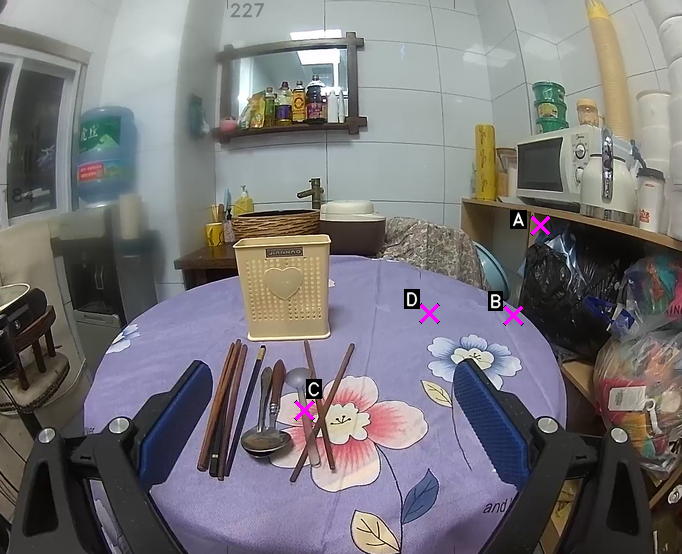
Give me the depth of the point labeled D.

55 centimetres

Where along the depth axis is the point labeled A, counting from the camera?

81 centimetres

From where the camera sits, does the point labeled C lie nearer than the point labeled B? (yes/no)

Yes

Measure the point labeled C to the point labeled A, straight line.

91 centimetres

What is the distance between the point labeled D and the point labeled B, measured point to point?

17 centimetres

